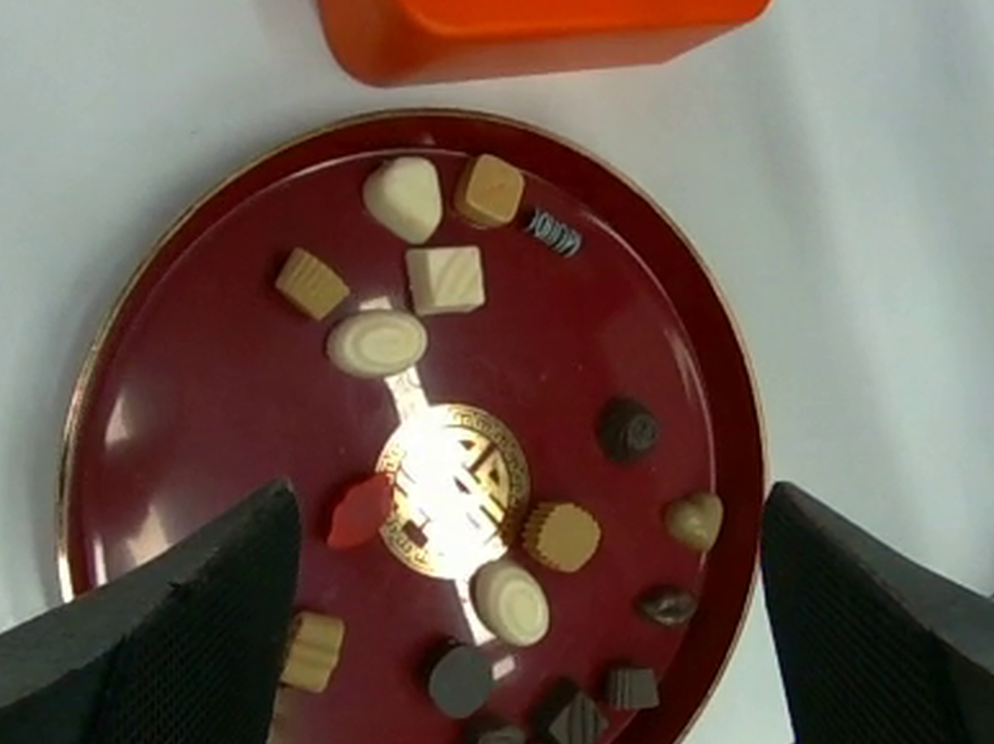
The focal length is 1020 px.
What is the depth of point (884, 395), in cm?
55.6
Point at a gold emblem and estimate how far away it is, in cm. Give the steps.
Location: (454, 462)
Opposite edges: (453, 405), (453, 577)
Size in pixels = 577 − 405 = 172 px
Actual size ≈ 7.1 cm
Depth = focal length × actual size / size in pixels = 1020 × 7.1 / 172 = 42.1 cm
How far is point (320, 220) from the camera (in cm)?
38.8
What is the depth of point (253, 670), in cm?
12.1
